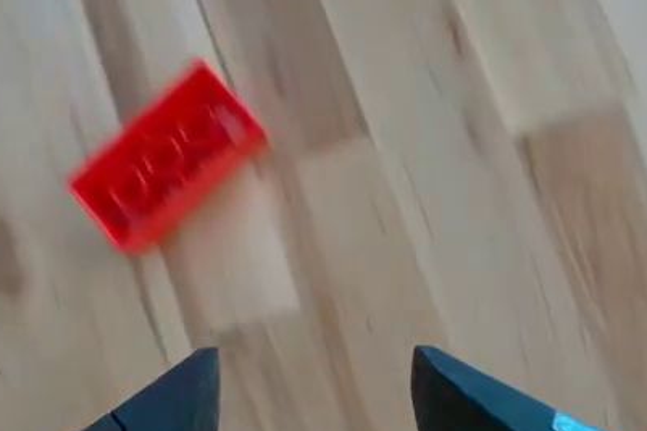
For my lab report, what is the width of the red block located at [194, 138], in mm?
My estimate is 34 millimetres.
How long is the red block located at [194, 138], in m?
It's 0.062 metres long.
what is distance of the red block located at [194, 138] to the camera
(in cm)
17.7 centimetres, roughly.
